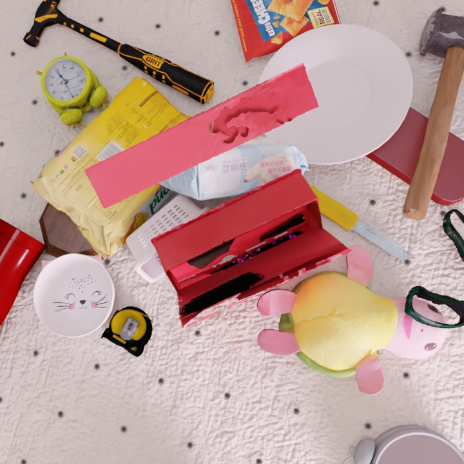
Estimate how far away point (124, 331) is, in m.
0.804
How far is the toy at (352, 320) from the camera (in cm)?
75.5
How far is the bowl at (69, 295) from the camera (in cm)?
83.1
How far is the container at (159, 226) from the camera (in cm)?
81.6
